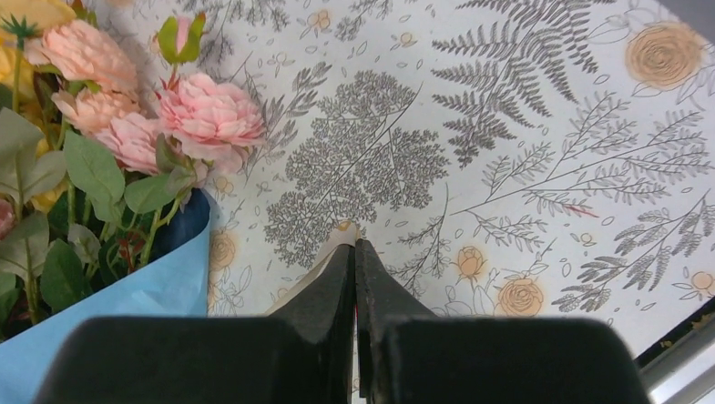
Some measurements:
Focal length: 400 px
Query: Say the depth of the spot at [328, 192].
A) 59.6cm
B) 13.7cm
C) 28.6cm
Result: C)
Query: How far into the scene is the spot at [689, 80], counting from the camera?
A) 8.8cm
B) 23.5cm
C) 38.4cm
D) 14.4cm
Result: B)
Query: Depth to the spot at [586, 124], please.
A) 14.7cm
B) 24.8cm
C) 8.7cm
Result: B)
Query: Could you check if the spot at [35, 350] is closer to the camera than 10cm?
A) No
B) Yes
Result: A)
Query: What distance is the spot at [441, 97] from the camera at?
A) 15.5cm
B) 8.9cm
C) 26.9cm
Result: C)
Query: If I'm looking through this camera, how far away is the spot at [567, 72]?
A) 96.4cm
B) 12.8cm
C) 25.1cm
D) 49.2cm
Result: C)
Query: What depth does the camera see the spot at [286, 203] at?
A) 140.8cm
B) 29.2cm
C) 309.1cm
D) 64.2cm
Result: B)
